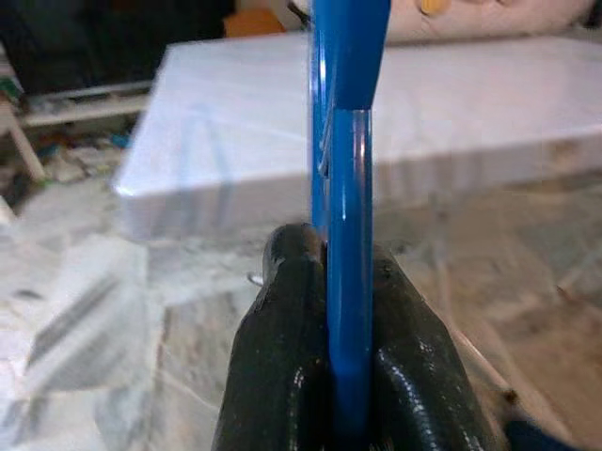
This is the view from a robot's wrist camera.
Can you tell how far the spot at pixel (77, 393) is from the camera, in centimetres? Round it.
93 centimetres
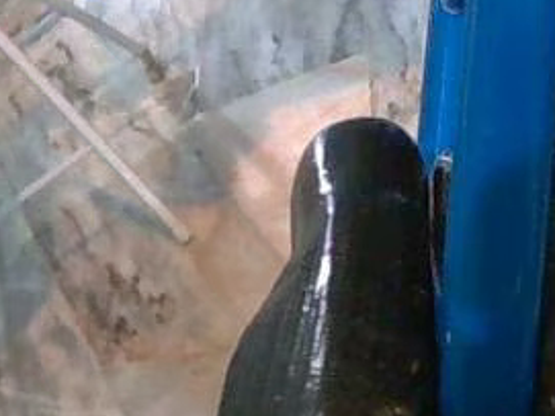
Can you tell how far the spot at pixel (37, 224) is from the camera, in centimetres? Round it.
135 centimetres
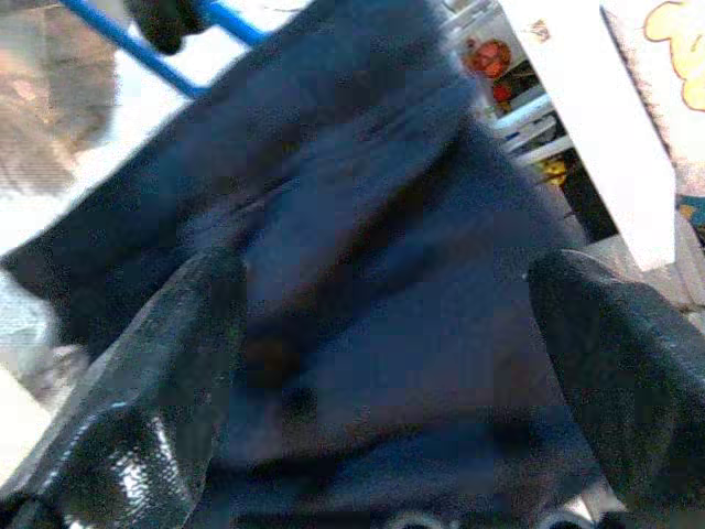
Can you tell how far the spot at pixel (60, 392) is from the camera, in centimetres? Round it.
69 centimetres
